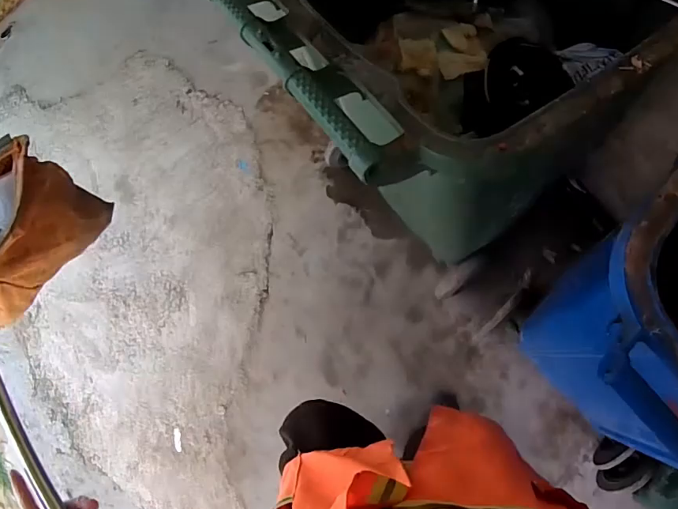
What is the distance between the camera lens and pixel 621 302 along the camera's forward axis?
0.43m

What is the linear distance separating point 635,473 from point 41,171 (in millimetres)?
1663

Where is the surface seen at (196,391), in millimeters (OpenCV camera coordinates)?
(-476, 429, 1492)

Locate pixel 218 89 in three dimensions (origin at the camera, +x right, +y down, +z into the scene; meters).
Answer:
(-0.489, -0.642, 1.798)

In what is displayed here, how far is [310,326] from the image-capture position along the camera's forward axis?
151.4 centimetres

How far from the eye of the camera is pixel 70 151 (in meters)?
1.77

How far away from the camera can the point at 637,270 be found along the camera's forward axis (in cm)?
41.6

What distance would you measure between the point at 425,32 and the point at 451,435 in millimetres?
826

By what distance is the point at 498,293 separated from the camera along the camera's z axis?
1.55 metres

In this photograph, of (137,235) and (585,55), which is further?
(137,235)

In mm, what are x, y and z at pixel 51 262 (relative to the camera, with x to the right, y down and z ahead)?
(-578, 5, 847)

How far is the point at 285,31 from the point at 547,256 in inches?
51.19

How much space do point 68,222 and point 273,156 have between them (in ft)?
2.94

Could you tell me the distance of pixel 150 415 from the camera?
1.50m

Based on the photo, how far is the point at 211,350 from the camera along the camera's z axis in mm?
1510

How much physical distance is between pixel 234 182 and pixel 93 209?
30.17 inches

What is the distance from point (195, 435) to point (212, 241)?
63.6 cm

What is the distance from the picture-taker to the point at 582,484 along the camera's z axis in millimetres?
1291

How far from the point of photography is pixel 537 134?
1.558 feet
